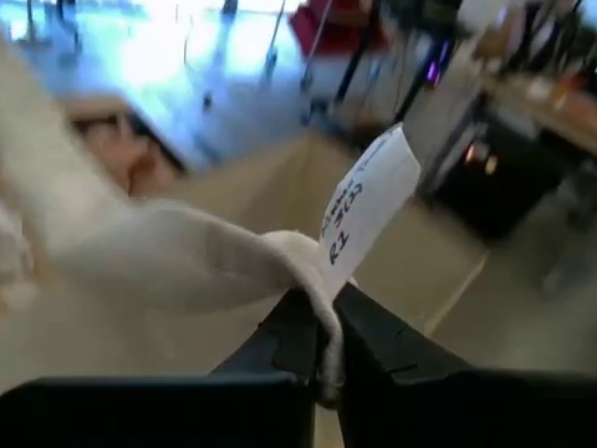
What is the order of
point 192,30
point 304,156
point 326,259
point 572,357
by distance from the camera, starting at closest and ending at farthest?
point 326,259 < point 304,156 < point 572,357 < point 192,30

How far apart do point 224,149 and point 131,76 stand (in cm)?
93.9

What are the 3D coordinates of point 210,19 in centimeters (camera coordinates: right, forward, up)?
(-85.2, 385.3, 198.2)

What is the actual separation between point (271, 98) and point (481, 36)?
1.534 m

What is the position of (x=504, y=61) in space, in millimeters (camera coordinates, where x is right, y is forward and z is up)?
(1315, 2603, 1038)

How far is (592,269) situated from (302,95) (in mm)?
2545

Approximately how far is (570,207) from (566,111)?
1.398 m

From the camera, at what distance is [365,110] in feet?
9.621

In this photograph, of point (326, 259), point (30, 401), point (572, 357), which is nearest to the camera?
point (30, 401)

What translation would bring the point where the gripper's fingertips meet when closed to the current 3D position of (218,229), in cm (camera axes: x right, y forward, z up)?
(-2.9, 0.4, 1.7)

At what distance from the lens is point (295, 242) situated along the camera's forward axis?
0.102 meters

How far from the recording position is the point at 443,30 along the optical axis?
7.349ft

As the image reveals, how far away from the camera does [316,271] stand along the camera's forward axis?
0.096 m

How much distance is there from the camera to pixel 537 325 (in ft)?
7.254

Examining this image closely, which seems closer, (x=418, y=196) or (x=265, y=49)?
(x=418, y=196)

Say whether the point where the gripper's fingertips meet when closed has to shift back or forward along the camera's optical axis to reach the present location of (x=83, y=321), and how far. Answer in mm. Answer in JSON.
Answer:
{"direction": "forward", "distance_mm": 385}

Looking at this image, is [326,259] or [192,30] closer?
[326,259]

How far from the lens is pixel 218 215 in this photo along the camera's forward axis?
1.697ft

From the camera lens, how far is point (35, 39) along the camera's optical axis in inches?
105.11

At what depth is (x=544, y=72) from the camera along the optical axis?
2722 millimetres

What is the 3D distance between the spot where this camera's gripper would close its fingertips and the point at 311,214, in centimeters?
53.1

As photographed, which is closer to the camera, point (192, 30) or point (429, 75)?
point (429, 75)

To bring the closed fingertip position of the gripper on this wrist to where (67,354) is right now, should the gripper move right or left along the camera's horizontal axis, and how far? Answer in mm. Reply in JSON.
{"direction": "left", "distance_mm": 278}

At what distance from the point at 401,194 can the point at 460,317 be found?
7.072ft

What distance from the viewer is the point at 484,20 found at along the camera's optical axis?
267.1 centimetres

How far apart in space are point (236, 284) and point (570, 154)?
2.906 m

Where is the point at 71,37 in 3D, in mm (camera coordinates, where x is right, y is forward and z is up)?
(-1653, 2845, 1353)
